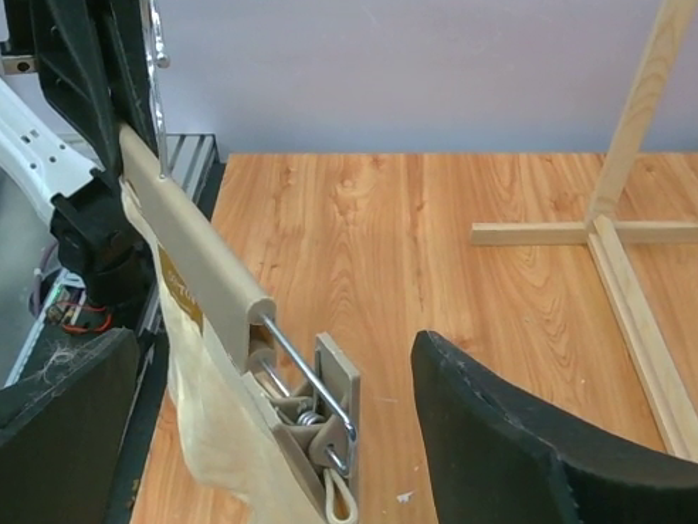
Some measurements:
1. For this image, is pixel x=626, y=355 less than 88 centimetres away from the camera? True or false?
True.
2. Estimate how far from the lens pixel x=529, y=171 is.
81.0 centimetres.
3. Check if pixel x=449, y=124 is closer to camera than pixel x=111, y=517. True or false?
False.
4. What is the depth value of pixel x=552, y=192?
77.9 centimetres.
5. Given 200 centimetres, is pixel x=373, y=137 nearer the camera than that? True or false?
True.
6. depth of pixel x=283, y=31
75.8 centimetres.
